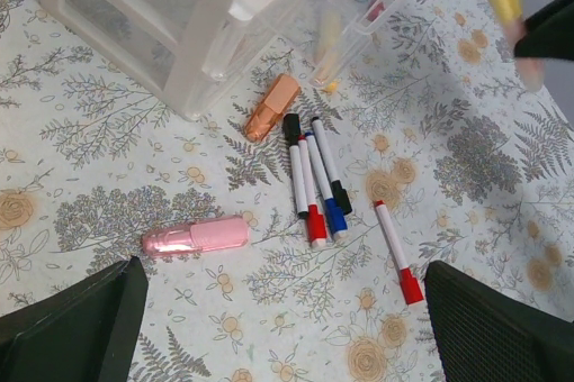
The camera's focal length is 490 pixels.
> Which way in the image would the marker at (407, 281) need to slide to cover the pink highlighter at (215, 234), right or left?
left
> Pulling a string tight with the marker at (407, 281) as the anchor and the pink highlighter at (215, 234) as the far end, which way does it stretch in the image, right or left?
left
